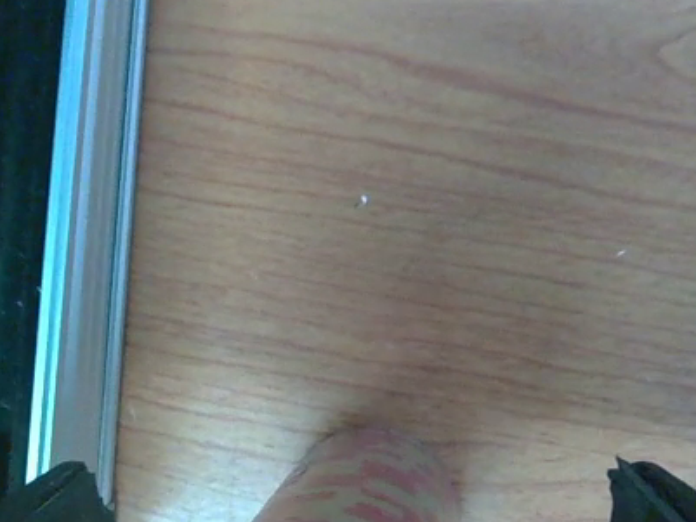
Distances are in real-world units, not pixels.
Input: Tell me the distance between the point at (306, 261) and the point at (278, 378).
Output: 2.9 centimeters
Input: Tell me the distance between the point at (658, 333) and the point at (327, 293).
Output: 7.5 centimeters
Input: Tell me the distance between the point at (348, 337) and the point at (688, 267).
Output: 7.7 centimeters
Input: How far from the camera would you say the point at (184, 462) is?
Output: 16.3 centimeters
Input: Find the distance between the point at (658, 333) and the camera.
Output: 15.0 centimeters
